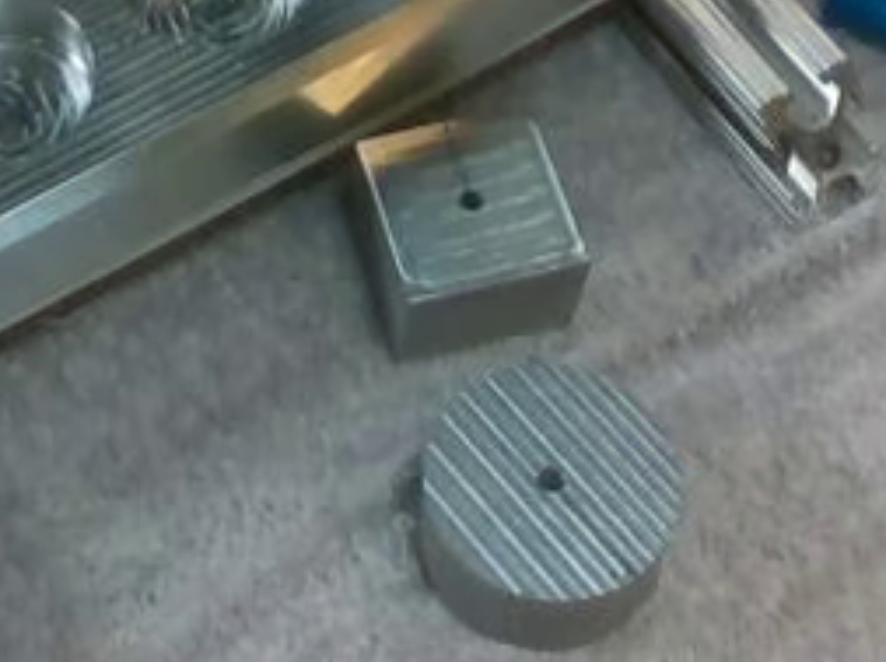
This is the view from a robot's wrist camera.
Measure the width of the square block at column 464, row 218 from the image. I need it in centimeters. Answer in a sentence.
To fit around the square block at column 464, row 218, the fingers should spread 4.1 cm.
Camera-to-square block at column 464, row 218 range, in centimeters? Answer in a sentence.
From the viewpoint of this photo, the square block at column 464, row 218 is 43.6 cm away.
